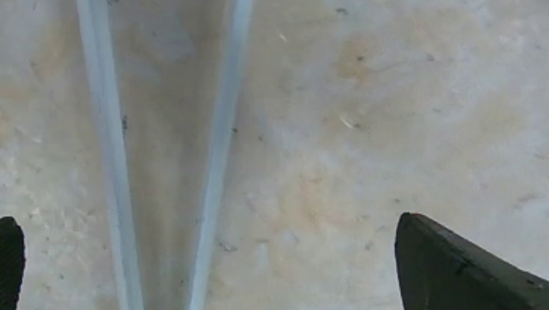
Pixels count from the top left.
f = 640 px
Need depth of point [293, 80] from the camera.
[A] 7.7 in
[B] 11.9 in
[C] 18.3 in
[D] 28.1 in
A

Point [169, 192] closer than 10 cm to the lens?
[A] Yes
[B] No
B

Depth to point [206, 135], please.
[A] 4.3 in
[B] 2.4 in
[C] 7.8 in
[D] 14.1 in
C

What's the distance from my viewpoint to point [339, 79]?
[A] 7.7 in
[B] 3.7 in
A

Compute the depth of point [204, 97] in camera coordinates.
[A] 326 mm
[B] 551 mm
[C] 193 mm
C

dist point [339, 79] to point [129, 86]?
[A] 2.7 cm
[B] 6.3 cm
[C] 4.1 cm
B

